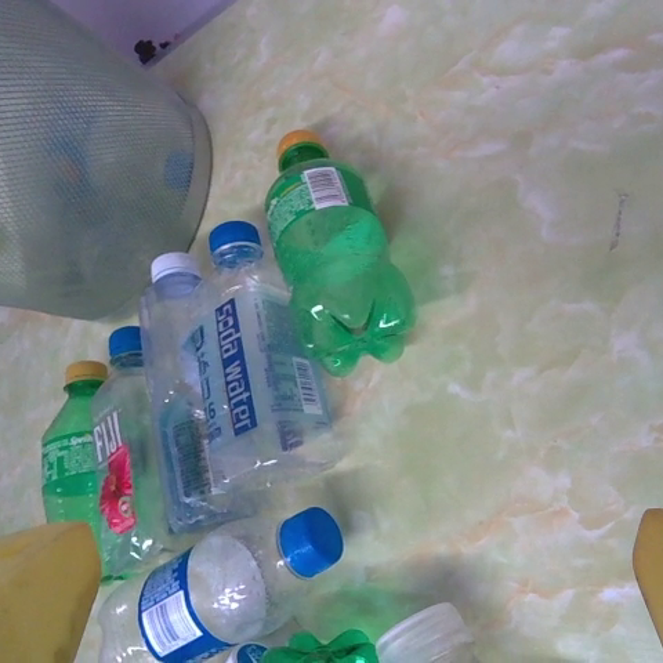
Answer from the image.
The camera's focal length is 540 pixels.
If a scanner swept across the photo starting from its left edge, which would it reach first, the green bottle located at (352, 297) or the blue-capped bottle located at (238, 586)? The blue-capped bottle.
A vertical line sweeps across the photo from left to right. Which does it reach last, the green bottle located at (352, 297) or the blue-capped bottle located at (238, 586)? The green bottle.
